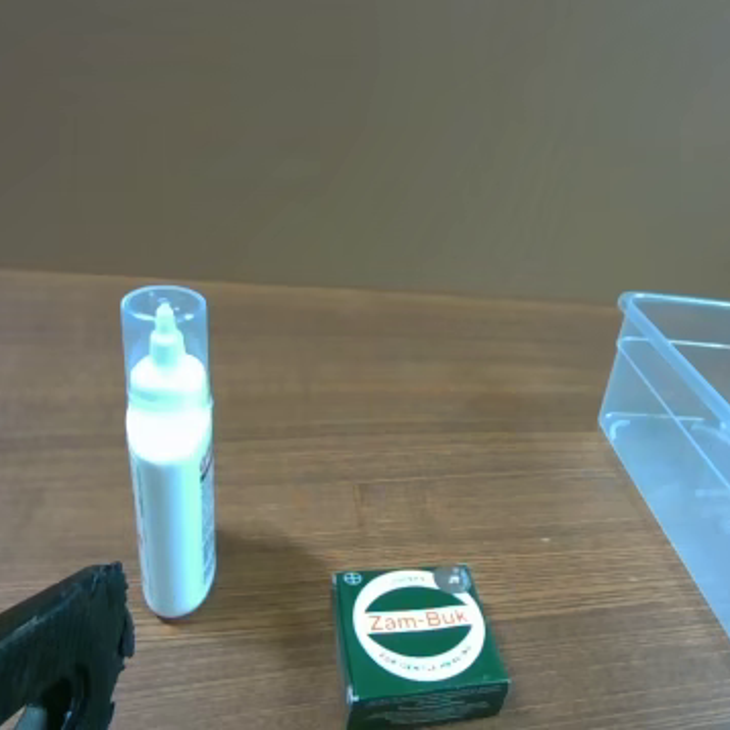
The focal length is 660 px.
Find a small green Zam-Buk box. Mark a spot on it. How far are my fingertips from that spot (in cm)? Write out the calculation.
Where the fingertips would meet: pixel (446, 599), depth ≈ 9.5 cm
Small green Zam-Buk box: pixel (425, 678), depth ≈ 25.6 cm
Forward = object depth − fingertip depth = 25.6 − 9.5 = 16.1 cm
Right of the fingertips ≈ -1.0 cm
Down from the fingertips ≈ 8.8 cm
Straight-line distance = √(forward² + right² + down²) = √(16.1² + (-1.0)² + 8.8²) = 18.4 cm
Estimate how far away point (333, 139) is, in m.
0.55
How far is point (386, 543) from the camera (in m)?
0.35
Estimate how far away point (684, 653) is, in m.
0.32
